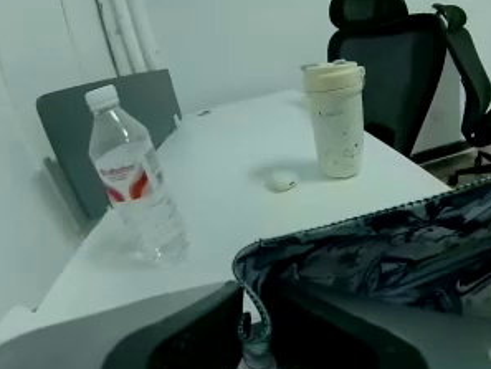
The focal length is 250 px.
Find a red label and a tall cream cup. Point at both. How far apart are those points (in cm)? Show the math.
Red label: pixel (133, 176), depth: about 24.2 cm
Tall cream cup: pixel (336, 118), depth: about 35.2 cm
Gap across the image: about 25.7 cm
Depth gap = 35.2 - 24.2 = 11.0 cm
Distance = sqrt(gap across the image^2 + depth gap^2) = sqrt(25.7^2 + 11.0^2) = 28.0 cm
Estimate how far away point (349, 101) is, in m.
0.341
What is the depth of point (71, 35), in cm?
58.3
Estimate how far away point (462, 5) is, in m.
1.186
